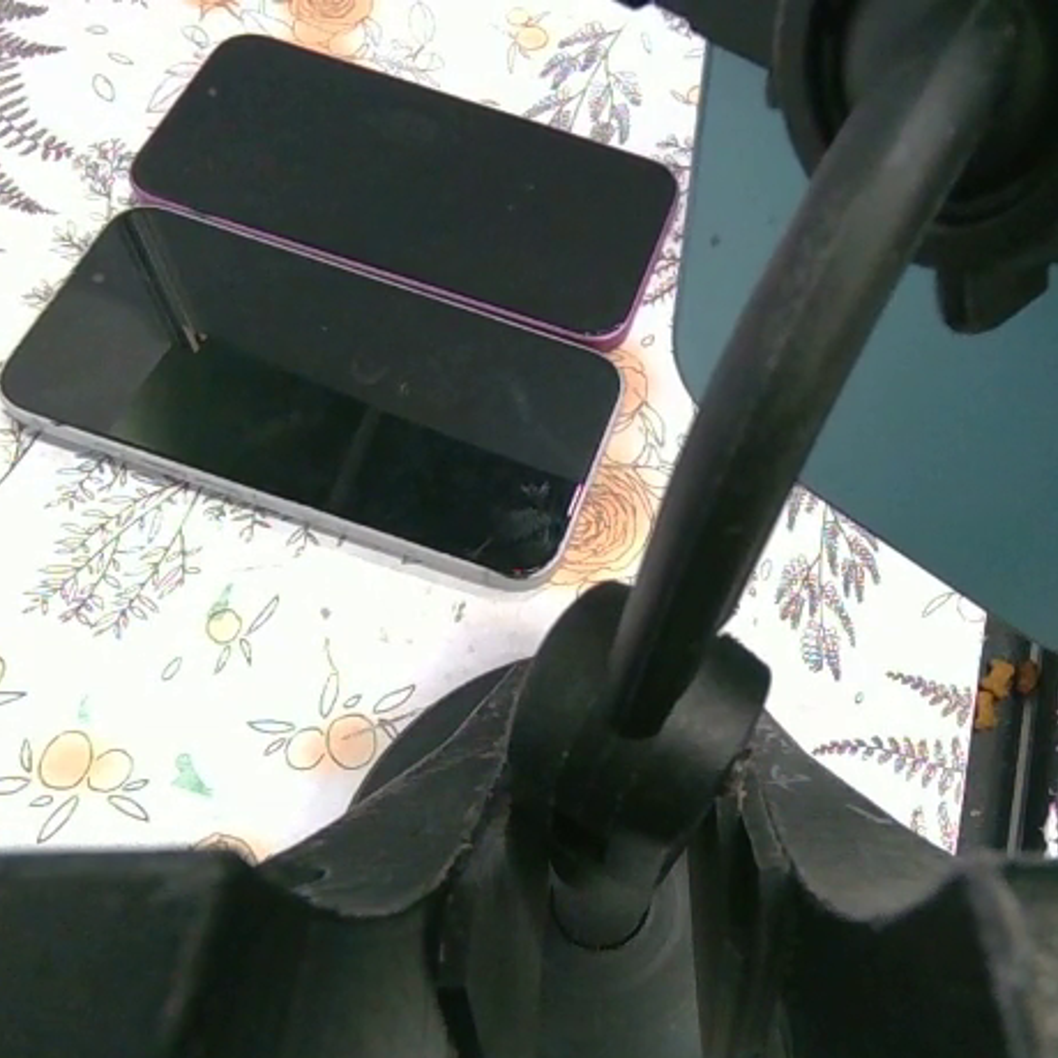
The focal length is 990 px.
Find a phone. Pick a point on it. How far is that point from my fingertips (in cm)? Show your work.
Where the fingertips would meet: pixel (633, 689), depth ≈ 14.9 cm
Phone: pixel (307, 150), depth ≈ 28.4 cm
Forward = object depth − fingertip depth = 28.4 − 14.9 = 13.5 cm
Right of the fingertips ≈ -9.6 cm
Down from the fingertips ≈ -13.8 cm
Distance = √(forward² + right² + down²) = √(13.5² + (-9.6)² + (-13.8)²) = 21.6 cm
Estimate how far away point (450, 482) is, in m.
0.247
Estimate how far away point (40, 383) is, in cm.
24.1
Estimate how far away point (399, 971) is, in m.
0.048
